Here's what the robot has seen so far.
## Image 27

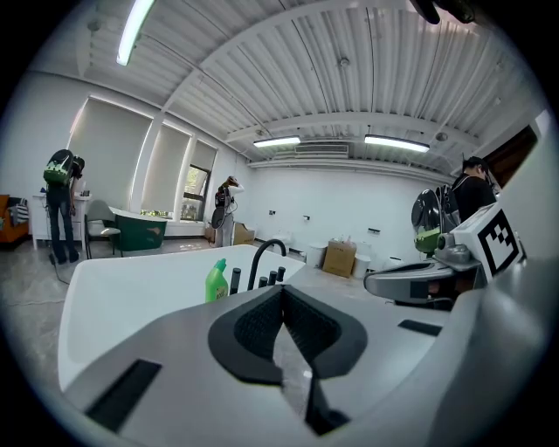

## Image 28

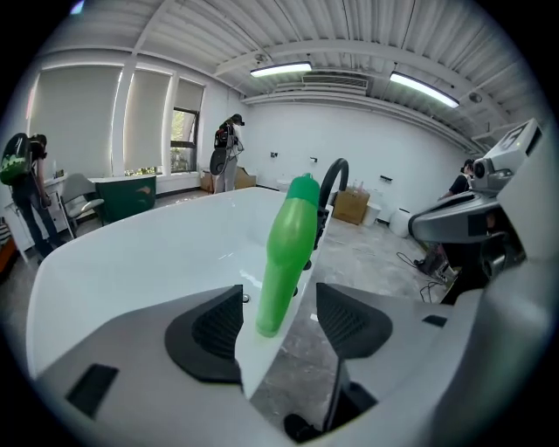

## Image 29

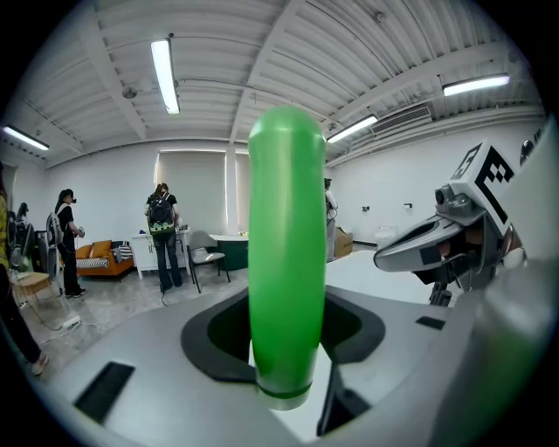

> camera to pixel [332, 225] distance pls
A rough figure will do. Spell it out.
two hundred twenty-six centimetres
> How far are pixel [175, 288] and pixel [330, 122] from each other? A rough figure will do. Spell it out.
three hundred eighty-six centimetres
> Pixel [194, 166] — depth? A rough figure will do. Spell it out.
two hundred forty-three centimetres
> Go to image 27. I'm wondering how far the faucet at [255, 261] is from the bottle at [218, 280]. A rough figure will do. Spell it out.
nineteen centimetres
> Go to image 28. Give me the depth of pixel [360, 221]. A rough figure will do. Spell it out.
two hundred forty-four centimetres
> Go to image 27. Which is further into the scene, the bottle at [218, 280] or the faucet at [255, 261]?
the faucet
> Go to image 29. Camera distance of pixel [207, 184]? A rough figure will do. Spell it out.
two hundred fifty-nine centimetres
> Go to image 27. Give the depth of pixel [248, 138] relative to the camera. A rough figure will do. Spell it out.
three hundred thirteen centimetres
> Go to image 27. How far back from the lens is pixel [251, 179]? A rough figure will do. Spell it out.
four hundred forty-three centimetres
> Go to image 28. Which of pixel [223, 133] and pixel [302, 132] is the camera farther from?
pixel [302, 132]
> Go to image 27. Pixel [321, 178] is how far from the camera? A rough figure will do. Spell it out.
three hundred forty centimetres
